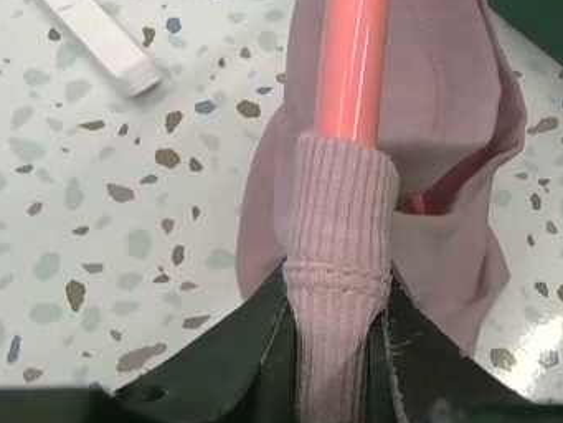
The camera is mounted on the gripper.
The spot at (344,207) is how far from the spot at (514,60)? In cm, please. About 47.2 centimeters
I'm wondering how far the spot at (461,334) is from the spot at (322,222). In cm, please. About 35.5 centimeters
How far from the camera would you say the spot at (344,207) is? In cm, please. About 10.6 centimeters
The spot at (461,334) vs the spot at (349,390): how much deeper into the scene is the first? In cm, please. About 32.9 centimeters
